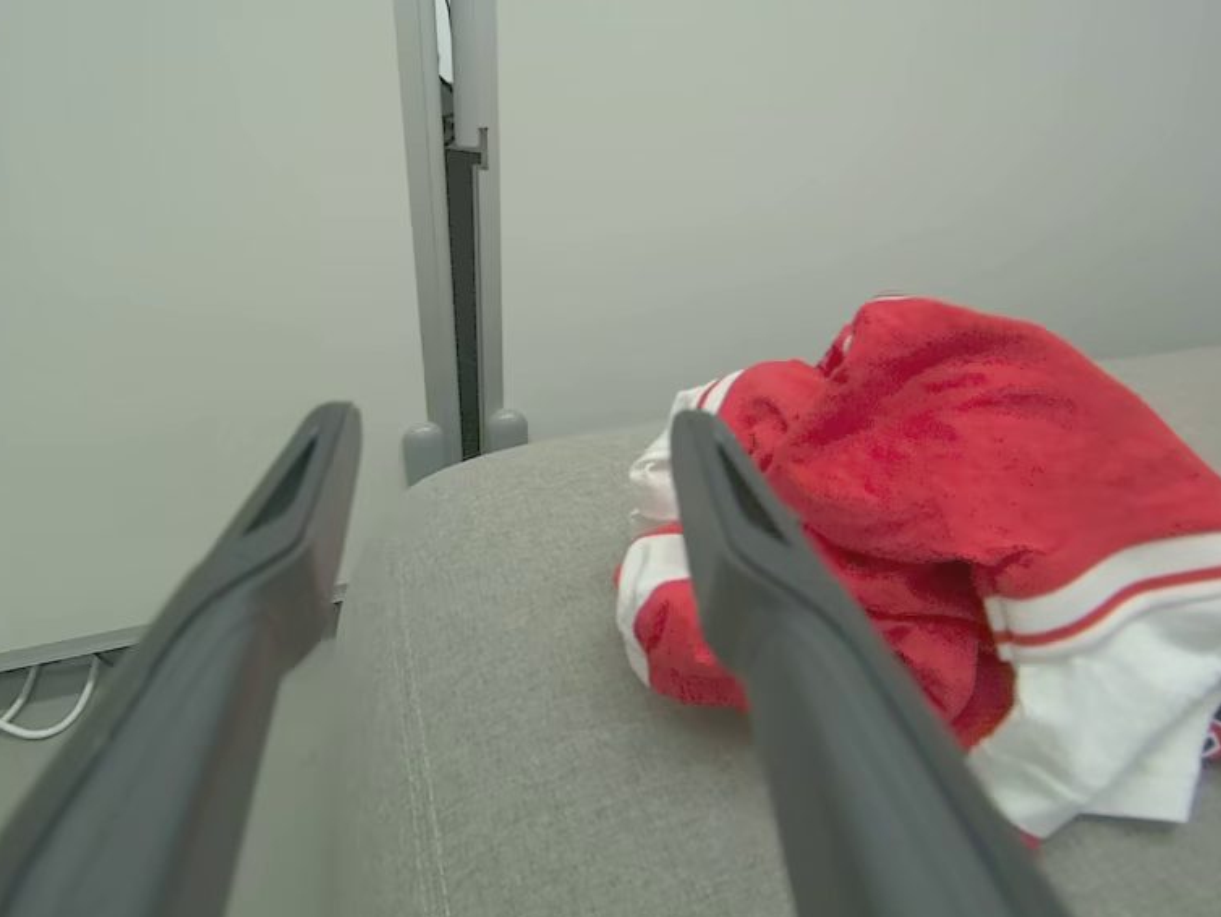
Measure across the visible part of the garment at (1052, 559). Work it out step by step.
Real span ≈ 15.7 cm
Opposite edges: (855, 318), (1208, 749)
Span in the image = sqrt((1208 - 855)^2 + (749 - 318)^2) = 557 px
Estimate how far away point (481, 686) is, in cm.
30.5
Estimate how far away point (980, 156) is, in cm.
79.3
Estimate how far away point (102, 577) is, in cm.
71.7
